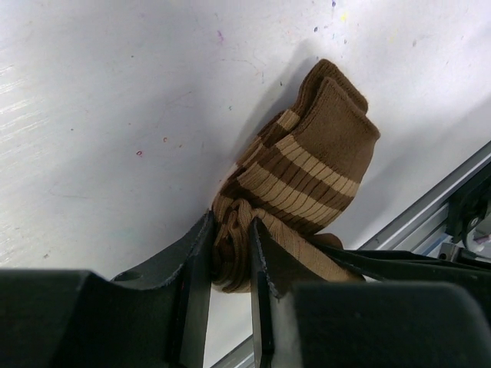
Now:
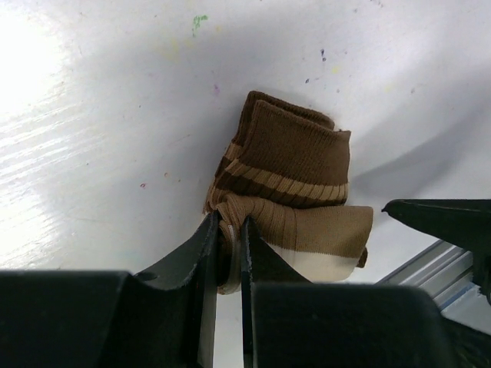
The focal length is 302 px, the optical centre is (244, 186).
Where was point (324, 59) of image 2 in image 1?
[334, 3]
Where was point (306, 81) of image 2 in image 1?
[315, 29]
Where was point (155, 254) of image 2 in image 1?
[155, 230]
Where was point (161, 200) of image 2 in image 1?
[160, 170]
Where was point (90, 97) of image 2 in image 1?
[68, 44]
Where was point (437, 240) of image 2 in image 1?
[421, 196]
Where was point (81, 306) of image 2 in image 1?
on the gripper
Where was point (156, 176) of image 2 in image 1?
[153, 141]
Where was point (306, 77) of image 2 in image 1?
[314, 25]
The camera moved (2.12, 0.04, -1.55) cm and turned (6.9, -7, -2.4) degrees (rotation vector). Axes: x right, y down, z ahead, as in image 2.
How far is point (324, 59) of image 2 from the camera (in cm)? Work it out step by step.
In image 1: (334, 3)
Lens distortion: small
With the camera's turn undone = (334, 3) rotated by (-6.9, 7, 2.4) degrees = (376, 47)
Disparity in x = 376 - 324 = 52 px
Pixels from centre = 376 - 244 = 132 px
Depth = (focal length × move right - pixels from centre × move ahead) / disparity = (302 × 2.12 - 132 × (-1.55)) / 52 = (640.24 - (-204.6)) / 52 = 844.84 / 52 = 16.2 cm
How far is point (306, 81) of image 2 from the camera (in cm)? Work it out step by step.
In image 1: (315, 29)
Lens distortion: small
With the camera's turn undone = (315, 29) rotated by (-6.9, 7, 2.4) degrees = (356, 72)
Disparity in x = 356 - 306 = 50 px
Pixels from centre = 356 - 244 = 112 px
Depth = (focal length × move right - pixels from centre × move ahead) / disparity = (302 × 2.12 - 112 × (-1.55)) / 50 = (640.24 - (-173.6)) / 50 = 813.84 / 50 = 16.3 cm
